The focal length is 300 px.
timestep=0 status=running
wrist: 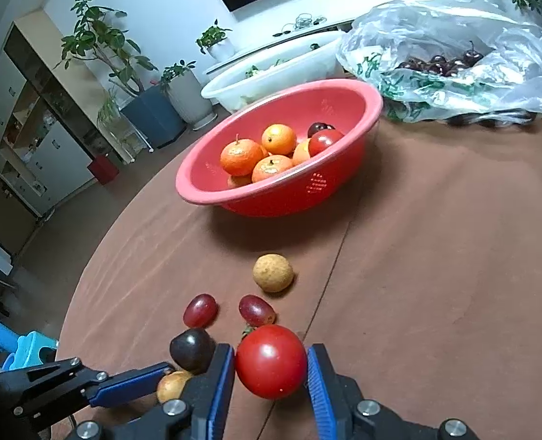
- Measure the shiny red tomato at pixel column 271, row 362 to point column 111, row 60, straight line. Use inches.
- About 113.8 inches.
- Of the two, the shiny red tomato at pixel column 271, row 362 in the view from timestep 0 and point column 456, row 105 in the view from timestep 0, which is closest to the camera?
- The shiny red tomato at pixel column 271, row 362 in the view from timestep 0.
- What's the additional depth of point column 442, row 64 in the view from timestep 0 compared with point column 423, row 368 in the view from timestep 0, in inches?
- About 5.6 inches.
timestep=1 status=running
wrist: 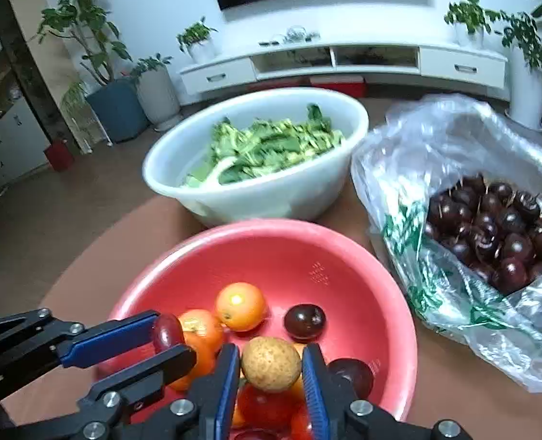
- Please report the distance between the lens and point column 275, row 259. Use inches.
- About 8.7 inches.
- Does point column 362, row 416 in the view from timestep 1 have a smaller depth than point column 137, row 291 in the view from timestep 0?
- Yep.
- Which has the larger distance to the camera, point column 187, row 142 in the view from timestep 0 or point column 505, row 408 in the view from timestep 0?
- Point column 187, row 142 in the view from timestep 0.
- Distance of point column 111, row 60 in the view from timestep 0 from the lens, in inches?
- About 82.7 inches.
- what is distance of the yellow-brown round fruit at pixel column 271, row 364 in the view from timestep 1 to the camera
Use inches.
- About 4.3 inches.
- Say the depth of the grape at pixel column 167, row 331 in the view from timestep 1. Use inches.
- About 5.0 inches.
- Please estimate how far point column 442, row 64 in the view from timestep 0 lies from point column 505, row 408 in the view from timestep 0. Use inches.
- About 12.9 inches.
